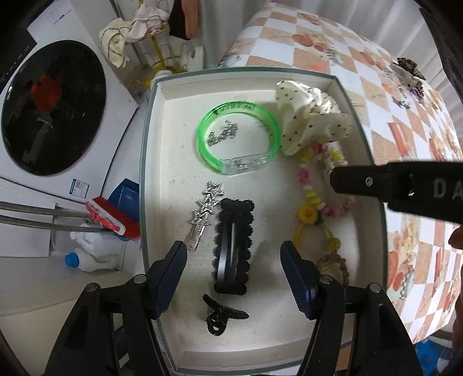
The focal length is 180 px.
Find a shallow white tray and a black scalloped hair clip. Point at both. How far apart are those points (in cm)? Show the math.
Shallow white tray: pixel (272, 338), depth ≈ 13.2 cm
Black scalloped hair clip: pixel (232, 252), depth ≈ 14.4 cm
Offset across the image ≈ 10.1 cm
Depth offset = 14.4 − 13.2 = 1.2 cm
Total distance = √(offset across the image² + depth offset²) = √(10.1² + 1.2²) = 10.2 cm
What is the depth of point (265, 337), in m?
0.133
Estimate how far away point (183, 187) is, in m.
0.159
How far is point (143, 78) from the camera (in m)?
0.877
